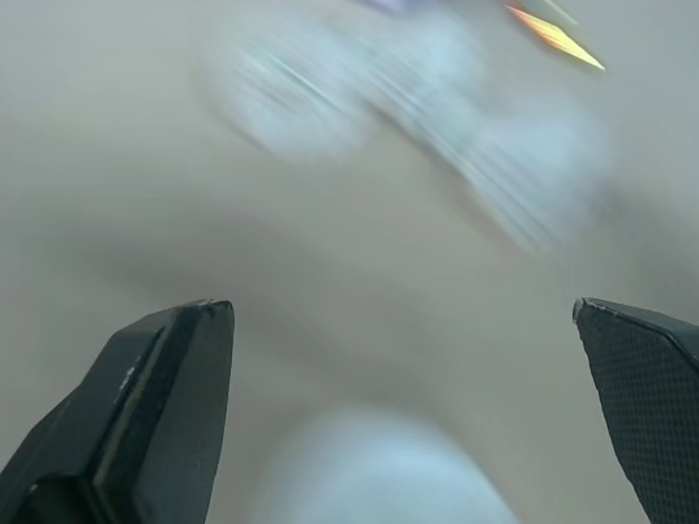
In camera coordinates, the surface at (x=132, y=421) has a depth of 5.9 centimeters.
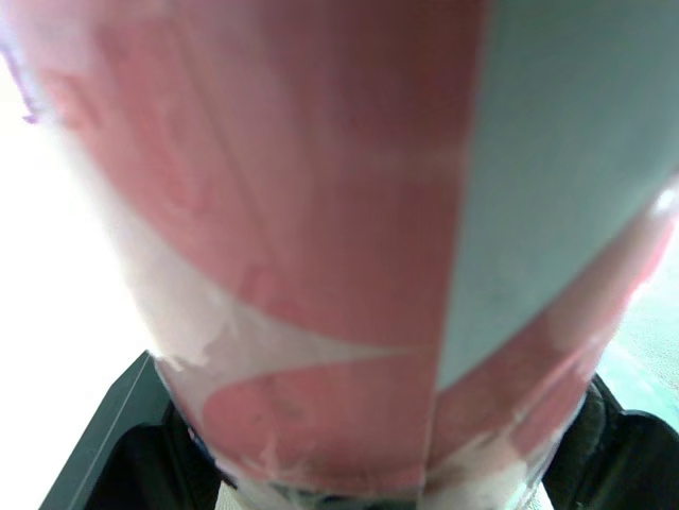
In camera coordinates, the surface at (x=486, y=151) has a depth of 4.2 centimeters.
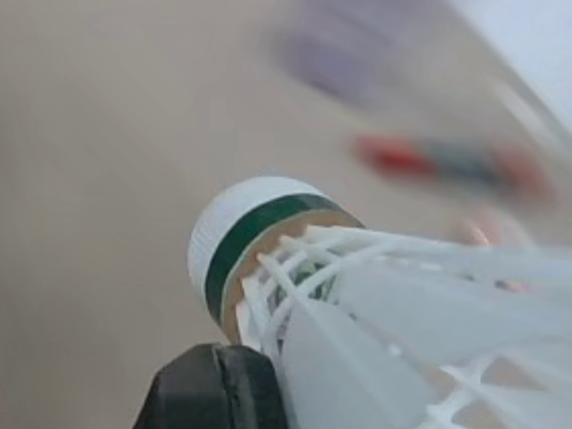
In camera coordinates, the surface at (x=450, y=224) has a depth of 32.7 centimeters.
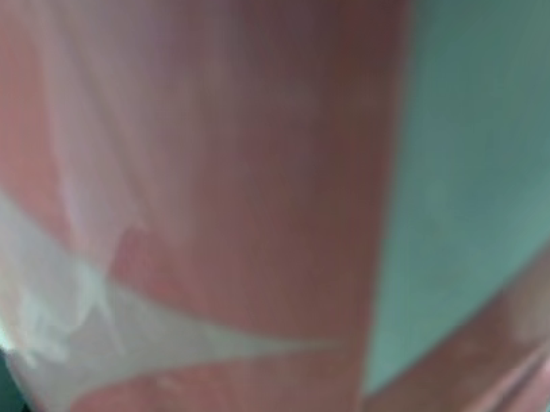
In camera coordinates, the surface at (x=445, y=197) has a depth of 5.4 centimeters.
